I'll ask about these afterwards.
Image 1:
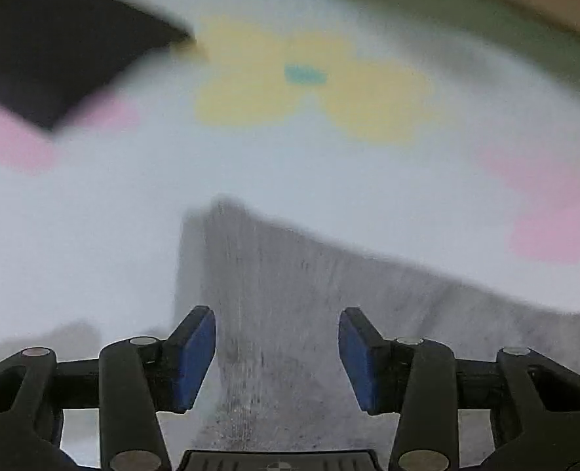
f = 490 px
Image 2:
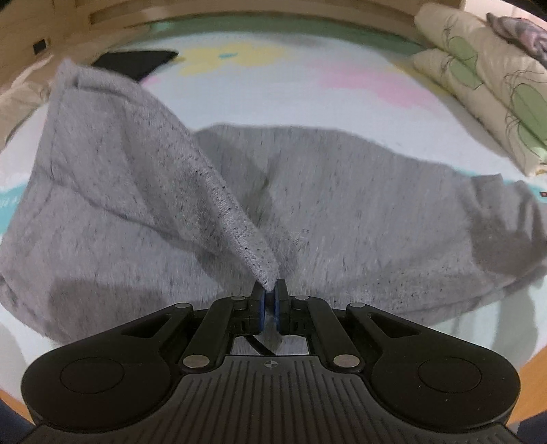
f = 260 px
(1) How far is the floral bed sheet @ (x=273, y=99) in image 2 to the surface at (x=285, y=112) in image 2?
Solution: Approx. 4.4 cm
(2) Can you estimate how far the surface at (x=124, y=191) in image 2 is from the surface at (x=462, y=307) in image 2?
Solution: Approx. 30.0 cm
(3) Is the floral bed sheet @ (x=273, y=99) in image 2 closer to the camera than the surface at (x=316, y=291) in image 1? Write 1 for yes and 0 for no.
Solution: 0
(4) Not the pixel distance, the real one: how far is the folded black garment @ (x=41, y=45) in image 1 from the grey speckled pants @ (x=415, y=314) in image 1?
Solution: Approx. 35.1 cm
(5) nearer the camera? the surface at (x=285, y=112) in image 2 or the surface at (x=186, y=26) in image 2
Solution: The surface at (x=285, y=112) in image 2
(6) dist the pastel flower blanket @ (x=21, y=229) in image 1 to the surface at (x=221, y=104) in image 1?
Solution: Approx. 20.0 cm
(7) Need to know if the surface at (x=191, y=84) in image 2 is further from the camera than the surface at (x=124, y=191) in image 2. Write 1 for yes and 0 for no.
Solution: 1
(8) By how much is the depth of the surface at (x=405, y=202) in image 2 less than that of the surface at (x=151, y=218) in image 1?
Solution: 6.7 cm
